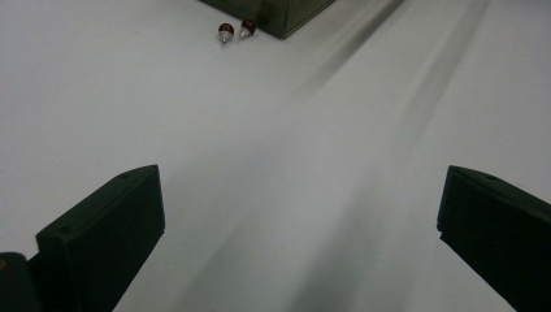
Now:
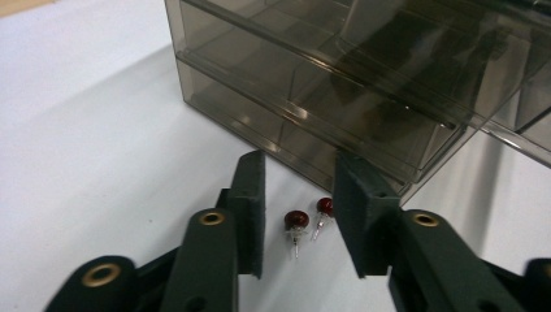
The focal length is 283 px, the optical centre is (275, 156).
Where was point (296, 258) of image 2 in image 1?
[225, 52]
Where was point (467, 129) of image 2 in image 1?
out of view
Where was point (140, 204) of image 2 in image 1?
[131, 26]
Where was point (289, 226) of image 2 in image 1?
[220, 32]
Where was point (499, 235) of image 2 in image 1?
[368, 53]
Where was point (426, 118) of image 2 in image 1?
out of view
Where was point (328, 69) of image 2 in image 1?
out of view
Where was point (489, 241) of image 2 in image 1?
[359, 54]
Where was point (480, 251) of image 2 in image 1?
[350, 58]
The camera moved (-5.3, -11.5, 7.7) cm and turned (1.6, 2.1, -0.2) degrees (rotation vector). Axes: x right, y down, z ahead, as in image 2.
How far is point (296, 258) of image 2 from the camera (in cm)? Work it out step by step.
Same point in image 1: (225, 52)
Lens distortion: small
Without the rotation = (225, 52) rotated by (-1.6, -2.1, 0.2) degrees = (215, 60)
Shift in y = 60 − 258 = -198 px
Pixels from centre = 60 − 156 = -96 px
Depth = (focal length × move down − pixels from centre × move ahead) / shift = (283 × (-11.5) − (-96) × 7.7) / (-198) = (-3254.5 − (-739.2)) / (-198) = -2515.3 / (-198) = 12.7 cm
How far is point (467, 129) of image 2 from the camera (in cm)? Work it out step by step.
Same point in image 1: out of view, so can't triangulate
Depth by eye ≈ 8.5 cm
